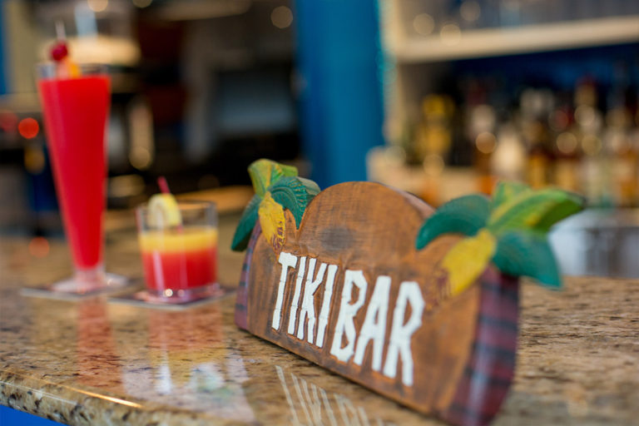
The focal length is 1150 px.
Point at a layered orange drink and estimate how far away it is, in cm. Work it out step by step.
Location: (178, 248)
Edge pixels: (171, 195), (182, 299)
Size in pixels = √((182 - 171)² + (299 - 195)²) = 105 px
Real size ≈ 9.2 cm
Distance = focal length · real size / size in pixels = 1150 · 9.2 / 105 = 100.8 cm
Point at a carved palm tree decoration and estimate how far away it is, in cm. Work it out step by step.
Location: (500, 234)
Edge pixels: (418, 249), (582, 207)
Size in pixels = √((582 - 418)² + (249 - 207)²) = 169 px
Real size ≈ 10.2 cm
Distance = focal length · real size / size in pixels = 1150 · 10.2 / 169 = 69.4 cm
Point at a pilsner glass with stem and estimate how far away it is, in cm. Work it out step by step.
Location: (79, 164)
Edge pixels: (71, 66), (91, 292)
Size in pixels = √((91 - 71)² + (292 - 66)²) = 227 px
Real size ≈ 22.0 cm
Distance = focal length · real size / size in pixels = 1150 · 22.0 / 227 = 111.5 cm
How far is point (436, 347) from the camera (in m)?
0.707
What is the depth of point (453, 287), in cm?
70.0
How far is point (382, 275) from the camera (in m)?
0.751
